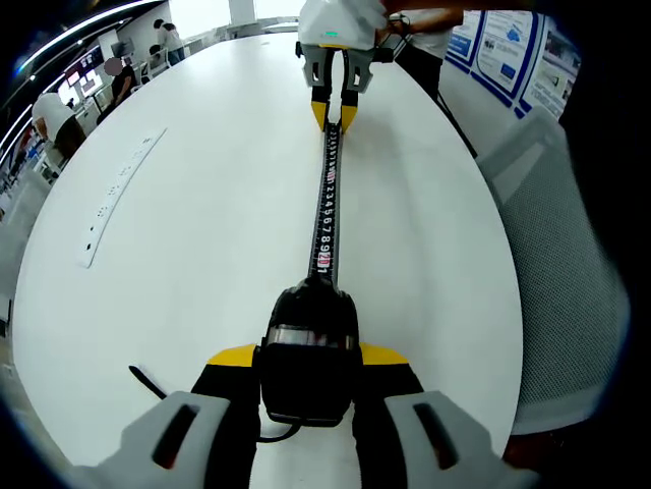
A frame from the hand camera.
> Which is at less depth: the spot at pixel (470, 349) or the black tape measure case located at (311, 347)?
the black tape measure case located at (311, 347)
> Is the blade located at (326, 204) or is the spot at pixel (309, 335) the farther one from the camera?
the blade located at (326, 204)
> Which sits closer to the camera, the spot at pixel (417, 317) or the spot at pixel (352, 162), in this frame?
the spot at pixel (417, 317)
